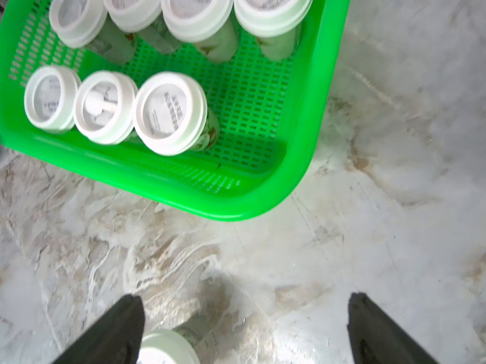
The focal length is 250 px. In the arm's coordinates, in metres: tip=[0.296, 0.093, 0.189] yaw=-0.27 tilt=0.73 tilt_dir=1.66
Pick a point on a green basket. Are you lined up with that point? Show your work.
Green basket: pixel (267, 98)
Where the gripper would land if lowered straight down: (298, 252)
Error right in the image ≈ -0.028 m
Error up in the image ≈ 0.155 m
Image right, in the arm's axes = (cos(yaw), sin(yaw)) = (cos(-0.27), sin(-0.27)) = (0.964, -0.267)
Image up, in the arm's axes = (-sin(yaw), cos(yaw)) = (0.267, 0.964)
Move = error right × image right + error up × image up = -0.028 × (0.964, -0.267) + 0.155 × (0.267, 0.964) = (0.014, 0.157) m
Target = tip + move = (0.296, 0.093) + (0.014, 0.157) = (0.310, 0.250) m
Length of the move = √(0.014² + 0.157²) = 0.158 m
Lined up (within 0.02 m)? 0.158 ≥ 0.02, so no
